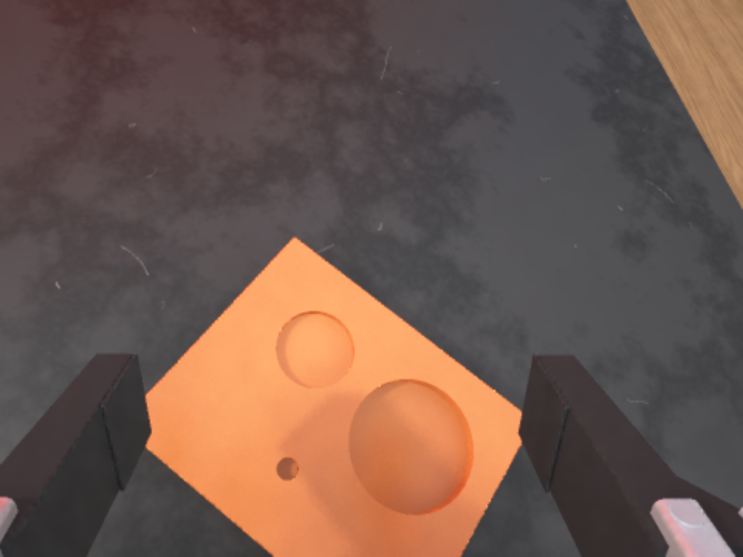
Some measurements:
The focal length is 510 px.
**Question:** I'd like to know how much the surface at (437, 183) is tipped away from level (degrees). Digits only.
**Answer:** 0

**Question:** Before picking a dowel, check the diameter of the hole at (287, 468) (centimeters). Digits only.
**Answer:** 0.7

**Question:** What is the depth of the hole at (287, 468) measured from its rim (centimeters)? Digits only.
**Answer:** 0.5

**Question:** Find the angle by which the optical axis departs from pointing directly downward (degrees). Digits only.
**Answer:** 26

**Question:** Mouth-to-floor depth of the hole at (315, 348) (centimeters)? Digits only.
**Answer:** 0.3

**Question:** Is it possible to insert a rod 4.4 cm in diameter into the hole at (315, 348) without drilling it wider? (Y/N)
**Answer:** N

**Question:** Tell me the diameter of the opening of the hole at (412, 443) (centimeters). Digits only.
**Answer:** 4.6

